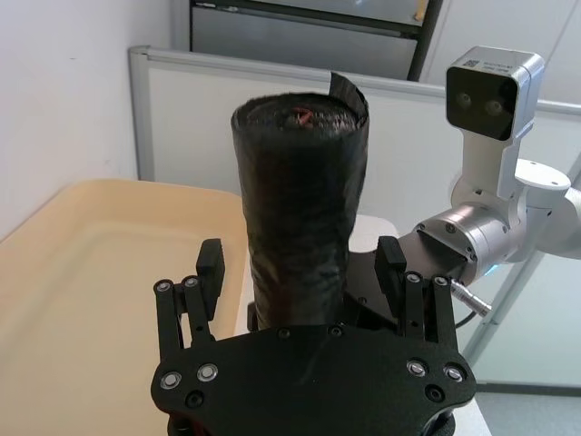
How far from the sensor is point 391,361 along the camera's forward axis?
116 millimetres

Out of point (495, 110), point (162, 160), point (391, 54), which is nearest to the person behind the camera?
point (495, 110)

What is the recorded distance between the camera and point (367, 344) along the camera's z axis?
122 mm

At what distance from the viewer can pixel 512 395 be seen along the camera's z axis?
129.7 centimetres

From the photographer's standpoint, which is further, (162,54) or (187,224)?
(162,54)

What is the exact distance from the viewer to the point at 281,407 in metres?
0.10

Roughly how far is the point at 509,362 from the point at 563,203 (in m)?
1.10

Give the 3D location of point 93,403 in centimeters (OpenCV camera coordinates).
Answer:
(-18.6, 17.5, 33.5)

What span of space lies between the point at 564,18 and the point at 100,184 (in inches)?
43.10

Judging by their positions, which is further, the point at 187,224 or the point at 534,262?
the point at 534,262

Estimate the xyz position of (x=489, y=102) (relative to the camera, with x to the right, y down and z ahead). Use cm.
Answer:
(10.7, -6.2, 18.9)

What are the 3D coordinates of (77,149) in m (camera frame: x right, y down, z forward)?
(-0.297, -0.098, 0.497)

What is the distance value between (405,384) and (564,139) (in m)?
0.86

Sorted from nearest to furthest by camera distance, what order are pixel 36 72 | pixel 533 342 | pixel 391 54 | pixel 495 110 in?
pixel 495 110
pixel 36 72
pixel 391 54
pixel 533 342

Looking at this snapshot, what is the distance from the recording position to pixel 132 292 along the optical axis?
45.0 centimetres

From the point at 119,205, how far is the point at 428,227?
0.44 m

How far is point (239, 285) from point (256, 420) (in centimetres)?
39.8

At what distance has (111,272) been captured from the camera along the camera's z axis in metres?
0.47

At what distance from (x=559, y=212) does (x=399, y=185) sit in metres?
0.47

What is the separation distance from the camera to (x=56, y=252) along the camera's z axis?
45.7 centimetres

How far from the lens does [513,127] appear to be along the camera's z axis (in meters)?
0.19

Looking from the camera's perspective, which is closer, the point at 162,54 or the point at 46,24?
the point at 46,24

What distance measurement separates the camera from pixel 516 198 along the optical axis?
10.30 inches
